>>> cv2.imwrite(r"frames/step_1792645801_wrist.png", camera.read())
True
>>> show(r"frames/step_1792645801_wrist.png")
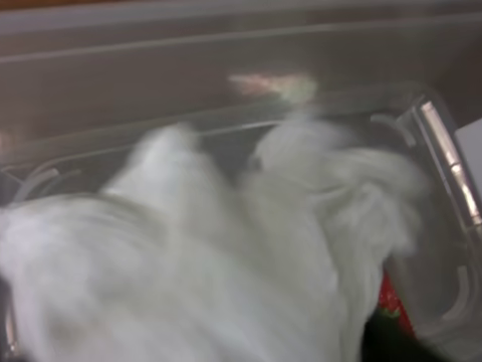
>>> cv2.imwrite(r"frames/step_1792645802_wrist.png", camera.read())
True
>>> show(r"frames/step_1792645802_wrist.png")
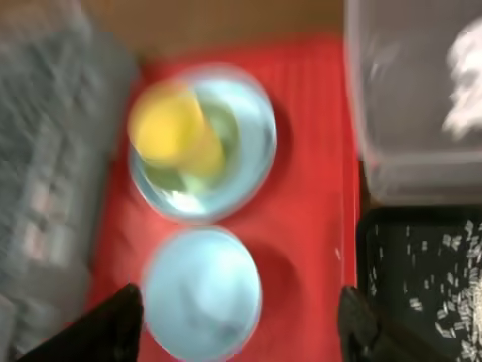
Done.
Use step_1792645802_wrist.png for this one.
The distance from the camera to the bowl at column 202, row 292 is 33.9 centimeters.
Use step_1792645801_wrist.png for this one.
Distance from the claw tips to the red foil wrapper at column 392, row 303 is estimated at 15.4 centimeters.
